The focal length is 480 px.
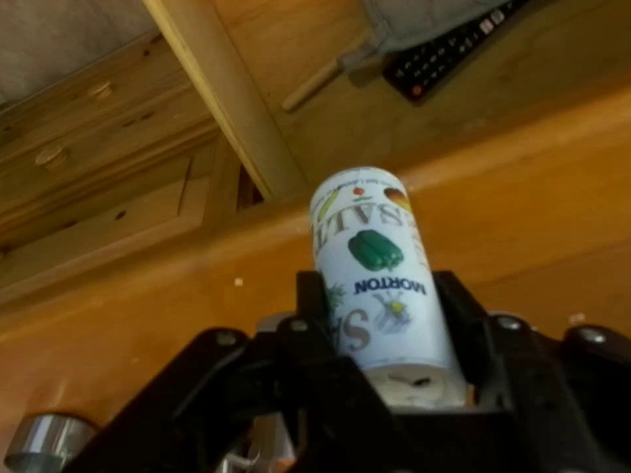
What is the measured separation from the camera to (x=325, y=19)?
40.9 cm

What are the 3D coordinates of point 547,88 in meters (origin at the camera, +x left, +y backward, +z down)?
(-0.216, -0.464, -0.139)

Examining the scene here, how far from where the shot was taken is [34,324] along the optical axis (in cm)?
27.5

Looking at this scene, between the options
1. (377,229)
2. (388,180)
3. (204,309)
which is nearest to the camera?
(377,229)

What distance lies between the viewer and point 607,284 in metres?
0.28

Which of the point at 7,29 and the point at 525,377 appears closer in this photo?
the point at 525,377

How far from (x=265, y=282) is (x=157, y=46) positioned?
743mm

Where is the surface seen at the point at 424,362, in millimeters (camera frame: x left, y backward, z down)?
(-29, -129, 33)

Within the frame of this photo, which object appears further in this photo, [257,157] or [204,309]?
[257,157]

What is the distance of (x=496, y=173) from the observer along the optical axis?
22.5 centimetres

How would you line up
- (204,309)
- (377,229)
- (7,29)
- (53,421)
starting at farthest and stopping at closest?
(7,29), (53,421), (204,309), (377,229)

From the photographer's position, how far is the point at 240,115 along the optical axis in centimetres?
37.0

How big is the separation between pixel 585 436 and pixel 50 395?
13.17 inches

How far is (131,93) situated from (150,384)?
0.68 m

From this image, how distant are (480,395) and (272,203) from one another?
159 mm

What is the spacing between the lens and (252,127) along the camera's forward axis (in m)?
0.39

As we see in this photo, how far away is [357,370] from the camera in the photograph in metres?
0.10

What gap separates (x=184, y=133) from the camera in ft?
1.62

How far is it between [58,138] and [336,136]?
1.488ft

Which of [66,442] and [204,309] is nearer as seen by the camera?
[204,309]

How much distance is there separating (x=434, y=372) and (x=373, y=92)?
1.209 feet

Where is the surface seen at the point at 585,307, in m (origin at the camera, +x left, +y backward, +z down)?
(-0.159, -0.294, 0.042)

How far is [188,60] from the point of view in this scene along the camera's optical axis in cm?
31.5
